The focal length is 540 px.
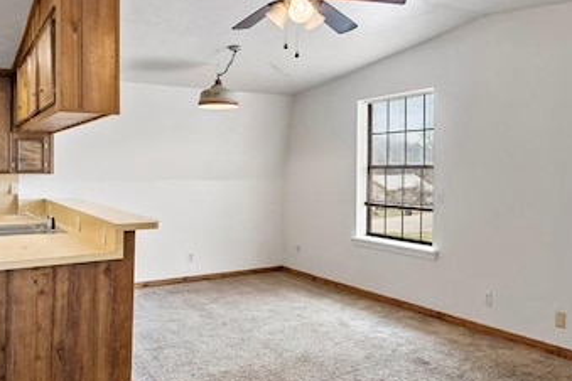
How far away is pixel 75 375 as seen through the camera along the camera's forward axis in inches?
129

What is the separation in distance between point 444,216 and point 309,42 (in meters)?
2.04

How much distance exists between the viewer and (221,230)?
7.06 meters

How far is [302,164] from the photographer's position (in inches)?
278

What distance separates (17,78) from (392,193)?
3.88 metres

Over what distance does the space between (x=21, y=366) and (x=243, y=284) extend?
367 centimetres

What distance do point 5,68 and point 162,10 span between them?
2241mm

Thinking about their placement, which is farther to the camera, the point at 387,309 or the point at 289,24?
the point at 387,309

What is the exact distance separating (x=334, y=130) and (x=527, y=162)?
2683 millimetres

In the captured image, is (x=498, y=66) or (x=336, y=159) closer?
(x=498, y=66)

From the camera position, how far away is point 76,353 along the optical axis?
10.8 ft

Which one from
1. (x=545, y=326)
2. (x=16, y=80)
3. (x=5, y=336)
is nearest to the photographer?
(x=5, y=336)

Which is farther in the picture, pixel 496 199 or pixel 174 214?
pixel 174 214

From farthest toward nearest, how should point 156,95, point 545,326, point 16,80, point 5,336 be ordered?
point 156,95 > point 16,80 > point 545,326 > point 5,336

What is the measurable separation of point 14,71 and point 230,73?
6.88 ft

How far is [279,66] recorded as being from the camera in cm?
571

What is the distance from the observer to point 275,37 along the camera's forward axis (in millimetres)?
4739

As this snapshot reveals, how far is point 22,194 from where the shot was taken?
5750mm

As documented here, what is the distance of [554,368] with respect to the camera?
147 inches

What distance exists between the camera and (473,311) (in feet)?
15.3

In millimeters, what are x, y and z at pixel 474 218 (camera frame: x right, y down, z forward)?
(1659, 239, 4627)

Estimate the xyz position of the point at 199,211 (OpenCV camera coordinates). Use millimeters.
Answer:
(-1061, 250, 6894)

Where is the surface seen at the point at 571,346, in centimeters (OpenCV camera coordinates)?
(212, 115, 392)
